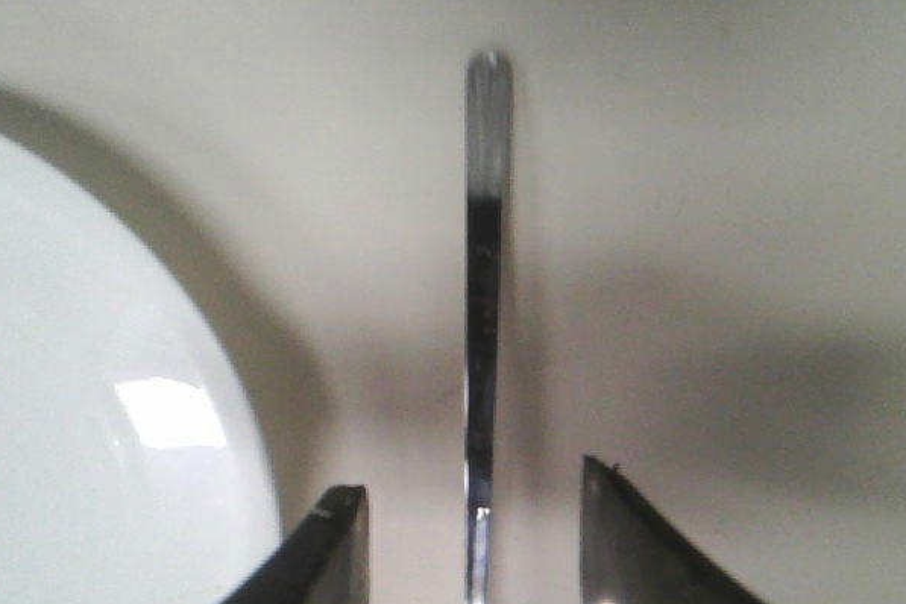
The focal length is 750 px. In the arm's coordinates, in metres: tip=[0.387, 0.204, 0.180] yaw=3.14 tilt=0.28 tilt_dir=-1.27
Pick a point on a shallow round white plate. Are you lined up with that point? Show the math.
Shallow round white plate: at (129, 506)
Where the gripper would land: (502, 445)
Error right in the image ~ -0.088 m
Error up in the image ~ -0.012 m
Image right, in the arm's axes = (cos(yaw), sin(yaw)) = (cos(3.14), sin(3.14)) = (-1.000, 0.002)
Image up, in the arm's axes = (-sin(yaw), cos(yaw)) = (-0.002, -1.000)
Move = error right * image right + error up * image up = -0.088 * (-1.000, 0.002) + (-0.012) * (-0.002, -1.000) = (0.088, 0.012) m
New position = tip + move = (0.387, 0.204) + (0.088, 0.012) = (0.475, 0.216) m
Distance to move = sqrt(0.088**2 + 0.012**2) = 0.089 m
Lined up (within 0.02 m)? 0.089 >= 0.02, so no
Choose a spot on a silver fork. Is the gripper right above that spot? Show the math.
Silver fork: at (487, 78)
Where the gripper would land: (502, 445)
Error right in the image ~ -0.001 m
Error up in the image ~ 0.082 m
Image right, in the arm's axes = (cos(yaw), sin(yaw)) = (cos(3.14), sin(3.14)) = (-1.000, 0.002)
Image up, in the arm's axes = (-sin(yaw), cos(yaw)) = (-0.002, -1.000)
Move = error right * image right + error up * image up = -0.001 * (-1.000, 0.002) + 0.082 * (-0.002, -1.000) = (0.001, -0.082) m
New position = tip + move = (0.387, 0.204) + (0.001, -0.082) = (0.388, 0.122) m
Distance to move = sqrt(0.001**2 + (-0.082)**2) = 0.082 m
Lined up (within 0.02 m)? 0.082 >= 0.02, so no
